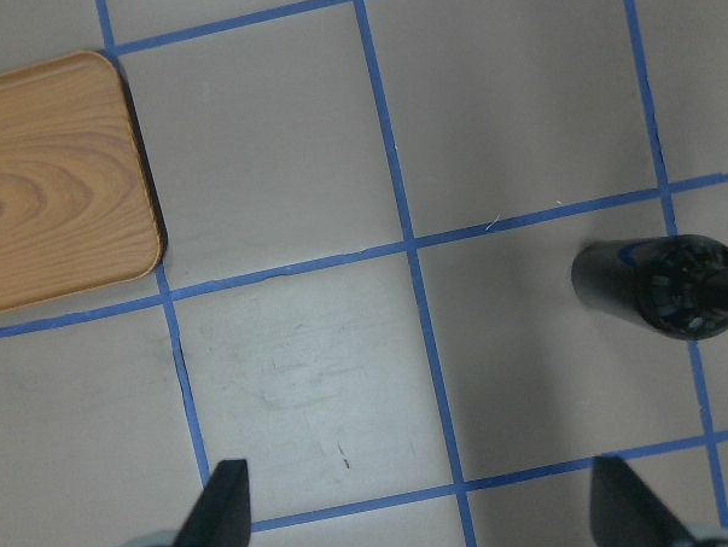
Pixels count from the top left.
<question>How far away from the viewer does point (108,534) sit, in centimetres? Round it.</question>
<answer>About 56 cm.</answer>
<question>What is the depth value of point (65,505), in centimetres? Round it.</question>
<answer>About 56 cm.</answer>
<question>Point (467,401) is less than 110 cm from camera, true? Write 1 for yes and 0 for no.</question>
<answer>1</answer>
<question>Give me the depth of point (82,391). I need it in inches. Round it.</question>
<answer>About 22 in.</answer>
